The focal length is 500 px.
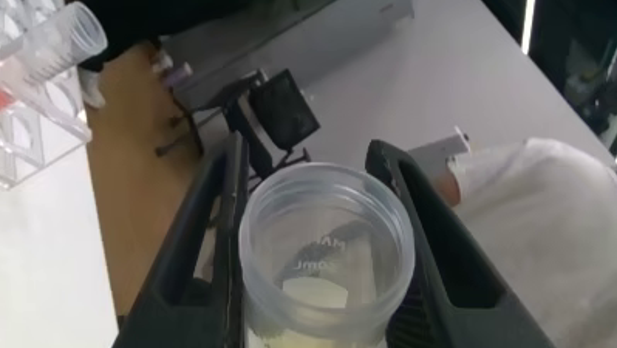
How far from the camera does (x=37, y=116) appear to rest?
391 mm

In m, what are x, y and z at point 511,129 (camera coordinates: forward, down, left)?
(3.217, -0.278, -1.249)

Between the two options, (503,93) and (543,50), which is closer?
(503,93)

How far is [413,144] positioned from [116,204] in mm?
2042

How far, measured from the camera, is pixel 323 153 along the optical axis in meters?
3.523

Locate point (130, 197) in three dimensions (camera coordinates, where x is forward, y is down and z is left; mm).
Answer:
(2084, 98, 758)

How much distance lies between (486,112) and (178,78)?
6.616 feet

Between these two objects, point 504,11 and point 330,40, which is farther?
point 504,11

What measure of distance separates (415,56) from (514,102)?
2.456 ft

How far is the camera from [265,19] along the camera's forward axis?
3.377 m

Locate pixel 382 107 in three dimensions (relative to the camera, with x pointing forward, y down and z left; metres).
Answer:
(3.532, -0.460, -0.506)

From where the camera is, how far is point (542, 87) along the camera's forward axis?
3.297m

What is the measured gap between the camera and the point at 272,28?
3335 mm

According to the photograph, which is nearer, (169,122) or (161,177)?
(161,177)

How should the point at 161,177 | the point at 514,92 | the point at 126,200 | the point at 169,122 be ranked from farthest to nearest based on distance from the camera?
the point at 514,92
the point at 169,122
the point at 161,177
the point at 126,200

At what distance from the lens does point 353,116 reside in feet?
11.715

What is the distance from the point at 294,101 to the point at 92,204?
8.976ft

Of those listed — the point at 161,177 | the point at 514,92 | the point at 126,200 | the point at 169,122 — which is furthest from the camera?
the point at 514,92

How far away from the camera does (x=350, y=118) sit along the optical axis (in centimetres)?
357.4

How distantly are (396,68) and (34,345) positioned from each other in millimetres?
3540

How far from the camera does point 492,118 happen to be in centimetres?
327.7

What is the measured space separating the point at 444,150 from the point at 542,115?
1.547m

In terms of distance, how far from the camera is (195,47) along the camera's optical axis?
3.492m
